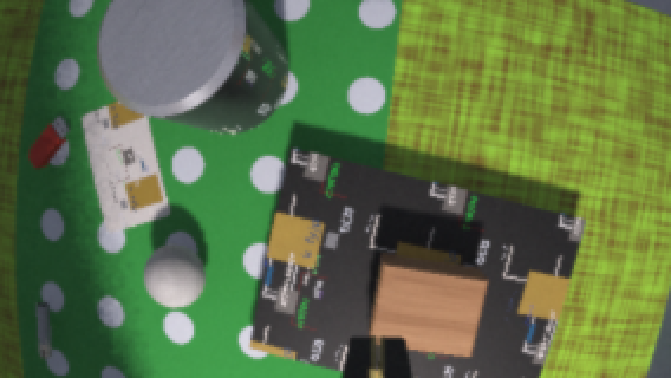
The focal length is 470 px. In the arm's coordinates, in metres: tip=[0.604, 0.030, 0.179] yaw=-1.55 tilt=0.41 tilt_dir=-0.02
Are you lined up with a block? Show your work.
Block: pixel (428, 303)
Going straight down, the gripper lands at: (376, 261)
Gap right in the picture: about 0.028 m
Gap up in the picture: about -0.017 m
Picture right, in the arm's axes = (cos(yaw), sin(yaw)) = (cos(-1.55), sin(-1.55)) = (0.021, -1.000)
Picture up, in the arm's axes = (-sin(yaw), cos(yaw)) = (1.000, 0.021)
Move = gap right * picture right + gap up * picture up = 0.028 * (0.021, -1.000) + (-0.017) * (1.000, 0.021) = (-0.016, -0.028) m
Goal = tip + move = (0.604, 0.030) + (-0.016, -0.028) = (0.588, 0.002) m
Length of the move = sqrt((-0.016)^2 + (-0.028)^2) = 0.032 m
Lined up (within 0.02 m)? 0.032 >= 0.02, so no
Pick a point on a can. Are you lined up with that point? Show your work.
Can: pixel (190, 48)
Going straight down, the gripper lands at: (376, 261)
Gap right in the picture: about -0.080 m
Gap up in the picture: about 0.103 m
Picture right, in the arm's axes = (cos(yaw), sin(yaw)) = (cos(-1.55), sin(-1.55)) = (0.021, -1.000)
Picture up, in the arm's axes = (-sin(yaw), cos(yaw)) = (1.000, 0.021)
Move = gap right * picture right + gap up * picture up = -0.080 * (0.021, -1.000) + 0.103 * (1.000, 0.021) = (0.101, 0.082) m
Goal = tip + move = (0.604, 0.030) + (0.101, 0.082) = (0.705, 0.112) m
Length of the move = sqrt(0.101^2 + 0.082^2) = 0.130 m
Lined up (within 0.02 m)? 0.130 >= 0.02, so no
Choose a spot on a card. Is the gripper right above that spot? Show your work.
Card: pixel (124, 166)
Going straight down, the gripper lands at: (376, 261)
Gap right in the picture: about -0.173 m
Gap up in the picture: about 0.054 m
Picture right, in the arm's axes = (cos(yaw), sin(yaw)) = (cos(-1.55), sin(-1.55)) = (0.021, -1.000)
Picture up, in the arm's axes = (-sin(yaw), cos(yaw)) = (1.000, 0.021)
Move = gap right * picture right + gap up * picture up = -0.173 * (0.021, -1.000) + 0.054 * (1.000, 0.021) = (0.050, 0.174) m
Goal = tip + move = (0.604, 0.030) + (0.050, 0.174) = (0.654, 0.204) m
Length of the move = sqrt(0.050^2 + 0.174^2) = 0.181 m
Lined up (within 0.02 m)? 0.181 >= 0.02, so no
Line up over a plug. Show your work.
Plug: pixel (48, 142)
Going straight down, the gripper lands at: (376, 261)
Gap right in the picture: about -0.237 m
Gap up in the picture: about 0.070 m
Picture right, in the arm's axes = (cos(yaw), sin(yaw)) = (cos(-1.55), sin(-1.55)) = (0.021, -1.000)
Picture up, in the arm's axes = (-sin(yaw), cos(yaw)) = (1.000, 0.021)
Move = gap right * picture right + gap up * picture up = -0.237 * (0.021, -1.000) + 0.070 * (1.000, 0.021) = (0.065, 0.238) m
Goal = tip + move = (0.604, 0.030) + (0.065, 0.238) = (0.669, 0.268) m
Length of the move = sqrt(0.065^2 + 0.238^2) = 0.247 m
Lined up before moving (within 0.02 m)? 0.247 >= 0.02, so no
